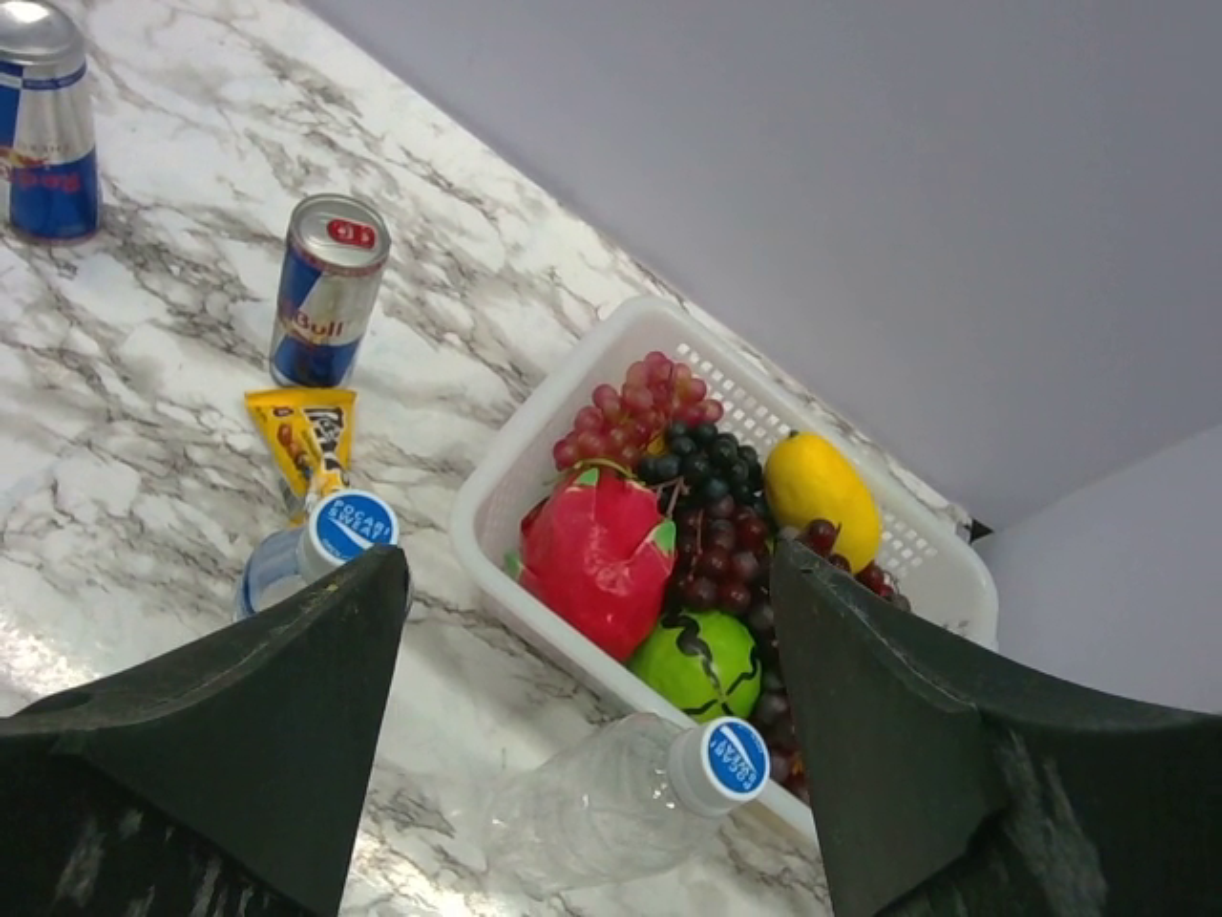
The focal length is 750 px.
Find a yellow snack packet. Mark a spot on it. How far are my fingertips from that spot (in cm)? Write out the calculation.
Where the fingertips would meet: at (585, 561), depth ≈ 14.9 cm
Yellow snack packet: at (302, 425), depth ≈ 44.4 cm
Ahead = object depth − fingertip depth = 44.4 − 14.9 = 29.5 cm
Right of the fingertips ≈ -18.0 cm
Down from the fingertips ≈ -4.2 cm
Straight-line distance = √(ahead² + right² + down²) = √(29.5² + (-18.0)² + (-4.2)²) = 34.8 cm
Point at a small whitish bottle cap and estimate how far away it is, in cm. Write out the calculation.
Position in the image: (718, 759)
Opposite edges: (674, 788), (764, 743)
Span in pixels = √((764 − 674)² + (788 − 743)²) = 101 px
Real span ≈ 3.7 cm
Distance = focal length × real span / span in pixels = 750 × 3.7 / 101 = 27.5 cm
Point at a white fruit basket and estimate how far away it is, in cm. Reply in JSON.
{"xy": [940, 572], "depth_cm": 56.5}
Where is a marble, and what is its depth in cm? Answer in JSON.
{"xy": [235, 106], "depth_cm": 57.9}
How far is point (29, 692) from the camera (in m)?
0.35
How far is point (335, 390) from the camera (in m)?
0.48
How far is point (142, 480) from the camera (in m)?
0.42
